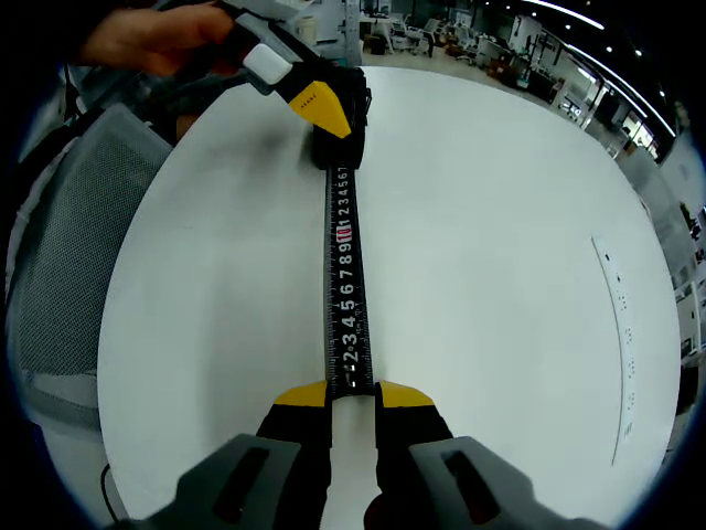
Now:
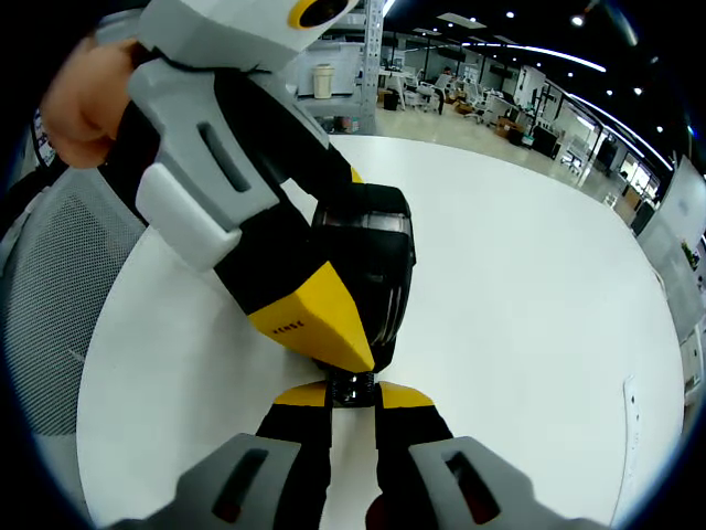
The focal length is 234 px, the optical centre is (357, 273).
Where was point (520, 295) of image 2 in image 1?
[468, 145]
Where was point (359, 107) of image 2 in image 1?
[343, 49]
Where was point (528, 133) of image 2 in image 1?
[523, 76]
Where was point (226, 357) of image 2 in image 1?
[256, 179]
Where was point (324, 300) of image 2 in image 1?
[322, 89]
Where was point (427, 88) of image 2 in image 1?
[415, 32]
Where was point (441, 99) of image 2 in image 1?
[431, 43]
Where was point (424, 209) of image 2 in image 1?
[392, 102]
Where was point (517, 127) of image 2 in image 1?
[511, 70]
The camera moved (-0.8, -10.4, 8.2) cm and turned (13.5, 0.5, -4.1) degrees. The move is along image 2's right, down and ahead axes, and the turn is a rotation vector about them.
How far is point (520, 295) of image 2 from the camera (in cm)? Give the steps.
Match in image 1: (468, 145)
Lens distortion: too large to triangulate
Depth ≈ 17.2 cm
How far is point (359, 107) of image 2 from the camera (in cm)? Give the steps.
Match in image 1: (343, 49)
Lens distortion: too large to triangulate
Depth ≈ 67.3 cm
